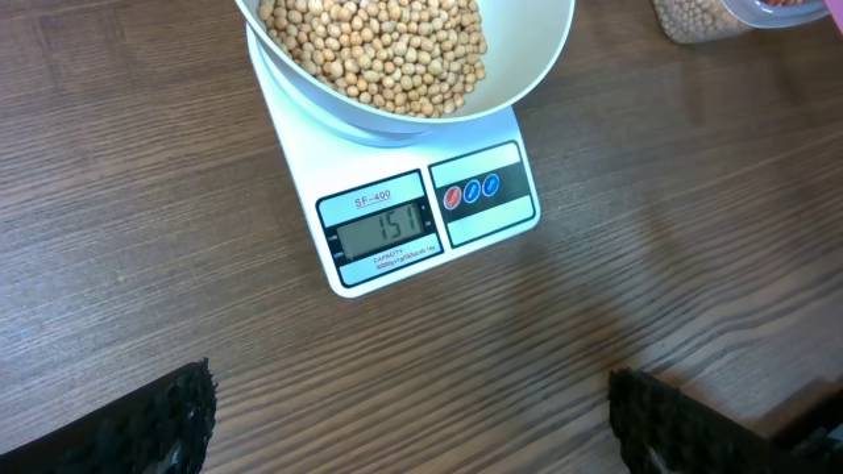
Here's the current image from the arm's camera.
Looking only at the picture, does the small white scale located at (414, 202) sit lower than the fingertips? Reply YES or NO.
NO
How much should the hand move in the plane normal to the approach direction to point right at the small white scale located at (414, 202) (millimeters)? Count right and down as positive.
-5, 24
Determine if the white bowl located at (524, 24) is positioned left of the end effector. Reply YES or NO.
NO
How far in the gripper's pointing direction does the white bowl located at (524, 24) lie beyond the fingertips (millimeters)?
190
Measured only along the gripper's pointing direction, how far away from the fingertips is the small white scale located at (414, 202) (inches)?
6.9
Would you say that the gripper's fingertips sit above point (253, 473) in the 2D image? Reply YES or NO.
YES
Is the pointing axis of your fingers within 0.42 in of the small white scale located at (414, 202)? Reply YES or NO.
NO
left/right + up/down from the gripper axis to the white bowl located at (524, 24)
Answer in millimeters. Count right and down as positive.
56, -75
